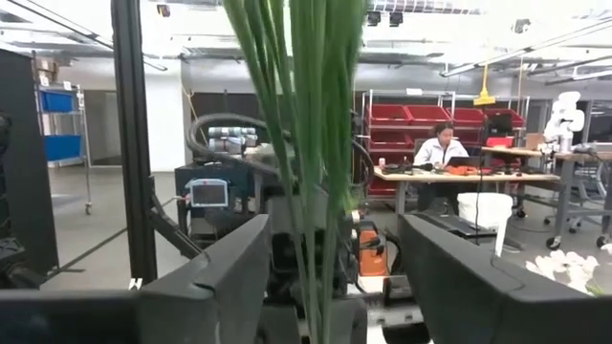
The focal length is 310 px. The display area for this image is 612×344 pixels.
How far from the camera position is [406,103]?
170.94 inches

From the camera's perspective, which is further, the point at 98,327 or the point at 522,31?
the point at 522,31

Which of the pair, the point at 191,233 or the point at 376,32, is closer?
the point at 191,233

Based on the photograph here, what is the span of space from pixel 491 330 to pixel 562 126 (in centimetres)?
378.1

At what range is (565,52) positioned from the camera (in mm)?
4486

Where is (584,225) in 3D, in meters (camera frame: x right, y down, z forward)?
(3.261, 0.609, 3.595)

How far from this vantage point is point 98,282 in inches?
92.07

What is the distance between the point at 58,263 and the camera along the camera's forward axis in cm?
260.9

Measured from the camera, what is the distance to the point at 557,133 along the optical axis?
9.744ft

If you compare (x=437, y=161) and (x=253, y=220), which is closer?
(x=253, y=220)

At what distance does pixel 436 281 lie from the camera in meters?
0.080

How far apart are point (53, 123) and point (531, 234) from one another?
17.808 feet

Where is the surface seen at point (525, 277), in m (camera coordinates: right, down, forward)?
(0.046, 0.022, 0.065)

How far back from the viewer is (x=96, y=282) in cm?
233.9

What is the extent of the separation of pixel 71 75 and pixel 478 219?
17.473ft

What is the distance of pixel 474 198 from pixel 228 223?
2.171 meters

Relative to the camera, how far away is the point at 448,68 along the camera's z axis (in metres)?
4.746
